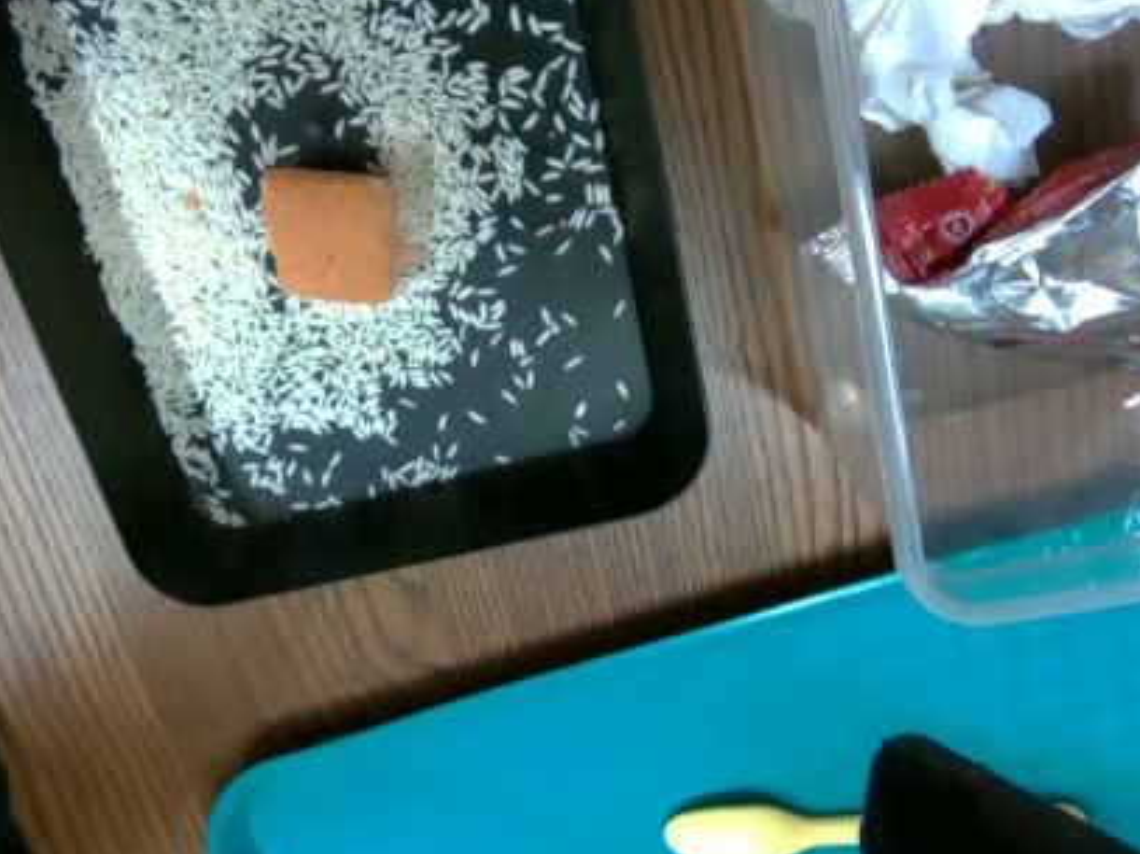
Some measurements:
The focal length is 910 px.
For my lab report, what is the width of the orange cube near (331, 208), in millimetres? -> 37
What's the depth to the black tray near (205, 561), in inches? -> 12.4
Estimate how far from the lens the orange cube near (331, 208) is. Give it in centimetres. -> 26.4
